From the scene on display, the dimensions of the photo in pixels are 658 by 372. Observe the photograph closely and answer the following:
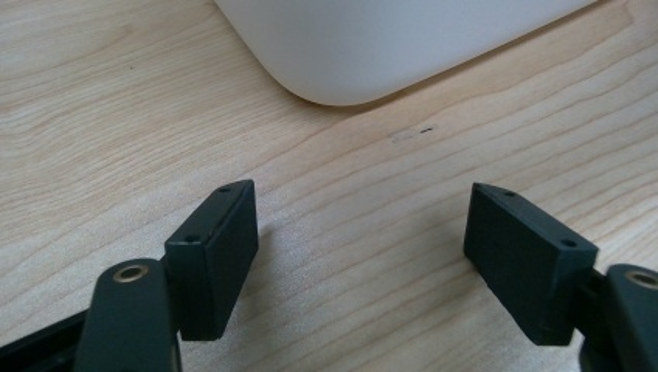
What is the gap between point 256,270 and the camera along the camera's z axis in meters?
0.10

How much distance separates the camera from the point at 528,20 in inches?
5.31

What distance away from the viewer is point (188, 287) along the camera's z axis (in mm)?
64

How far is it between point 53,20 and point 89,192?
10.5 centimetres

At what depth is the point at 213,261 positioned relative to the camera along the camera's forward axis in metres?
0.06

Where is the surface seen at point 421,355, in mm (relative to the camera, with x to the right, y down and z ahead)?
(25, 47, 92)

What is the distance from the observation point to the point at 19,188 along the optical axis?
0.12 metres

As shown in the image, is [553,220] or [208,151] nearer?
[553,220]

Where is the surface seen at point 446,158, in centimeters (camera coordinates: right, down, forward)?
(4.3, -1.0, 12.4)

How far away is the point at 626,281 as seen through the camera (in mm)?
53

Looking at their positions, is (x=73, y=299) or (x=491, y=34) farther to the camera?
(x=491, y=34)

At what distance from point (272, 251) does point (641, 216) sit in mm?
123

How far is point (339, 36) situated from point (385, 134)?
44 millimetres

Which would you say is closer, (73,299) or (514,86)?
(73,299)

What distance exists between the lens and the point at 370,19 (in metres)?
0.09

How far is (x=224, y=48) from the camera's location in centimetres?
15.2

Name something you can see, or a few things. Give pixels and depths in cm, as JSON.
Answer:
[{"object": "white bin", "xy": [373, 47], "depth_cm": 10.3}, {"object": "table", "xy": [93, 123], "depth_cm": 13.0}]

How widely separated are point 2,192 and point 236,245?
3.88 inches
